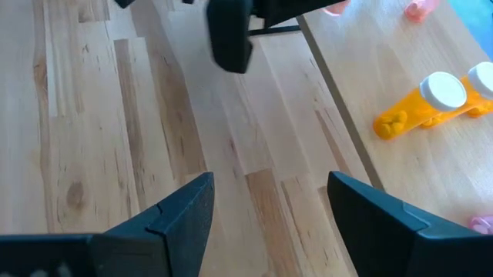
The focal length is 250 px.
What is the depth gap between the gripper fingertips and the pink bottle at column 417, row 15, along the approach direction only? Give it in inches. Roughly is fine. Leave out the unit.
8
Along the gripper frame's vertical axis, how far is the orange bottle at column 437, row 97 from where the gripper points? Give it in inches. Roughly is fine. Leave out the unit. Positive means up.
1
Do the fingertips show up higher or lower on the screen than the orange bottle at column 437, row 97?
lower
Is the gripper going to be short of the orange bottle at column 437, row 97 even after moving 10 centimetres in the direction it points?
no
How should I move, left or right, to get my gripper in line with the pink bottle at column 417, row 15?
right
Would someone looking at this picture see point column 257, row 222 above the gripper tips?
no
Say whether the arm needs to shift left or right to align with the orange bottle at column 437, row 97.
right
